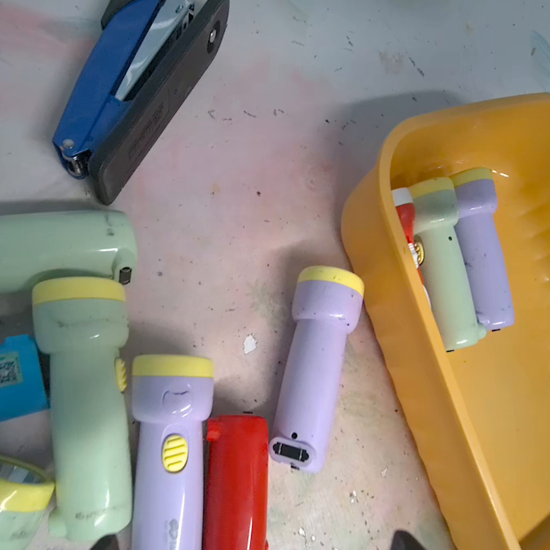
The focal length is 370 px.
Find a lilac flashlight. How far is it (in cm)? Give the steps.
Position in the image: (326, 304)
Edges: (287, 362), (340, 374)
Size in the image = √((340 − 287)² + (374 − 362)²) = 54 px
Real size ≈ 3.4 cm
Depth = focal length × real size ÷ size in the image = 370 × 3.4 ÷ 54 = 23.3 cm
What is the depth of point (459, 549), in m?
0.270
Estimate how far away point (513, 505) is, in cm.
31.6
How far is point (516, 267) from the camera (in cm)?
35.7
